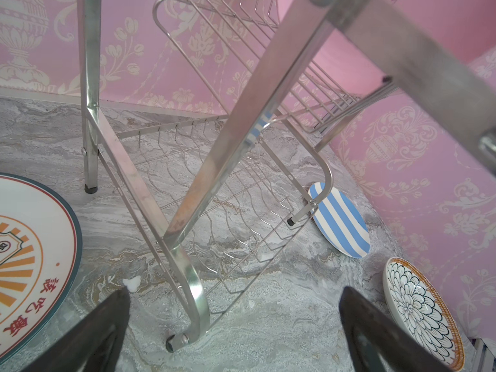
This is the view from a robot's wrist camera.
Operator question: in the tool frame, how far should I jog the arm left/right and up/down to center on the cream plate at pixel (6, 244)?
Left: 25.3 cm / down: 8.3 cm
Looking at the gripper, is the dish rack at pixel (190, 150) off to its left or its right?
Left
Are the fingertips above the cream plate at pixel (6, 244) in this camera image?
No
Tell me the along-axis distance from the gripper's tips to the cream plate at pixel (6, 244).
11.9 cm
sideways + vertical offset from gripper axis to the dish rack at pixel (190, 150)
Left: 9.4 cm / down: 7.6 cm
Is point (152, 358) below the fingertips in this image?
Yes
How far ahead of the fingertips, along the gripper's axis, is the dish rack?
37.6 cm
